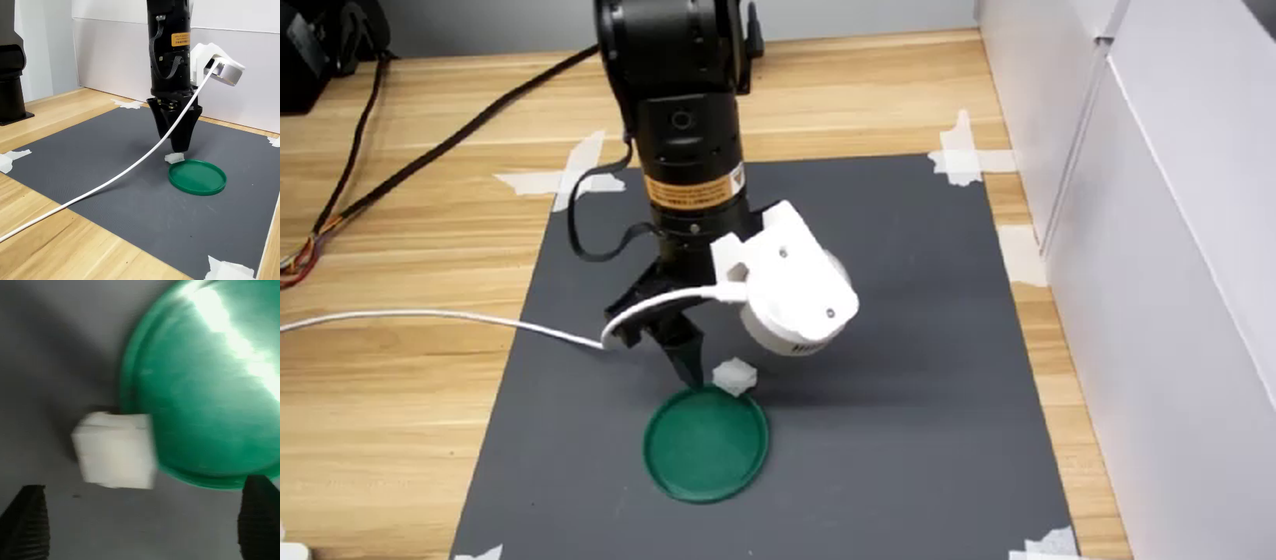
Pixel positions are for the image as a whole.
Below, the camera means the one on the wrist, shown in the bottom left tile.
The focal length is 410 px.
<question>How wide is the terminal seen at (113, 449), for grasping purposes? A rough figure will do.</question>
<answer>About 3 cm across.</answer>
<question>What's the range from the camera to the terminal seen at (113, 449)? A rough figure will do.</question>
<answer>Its depth is about 14 cm.</answer>
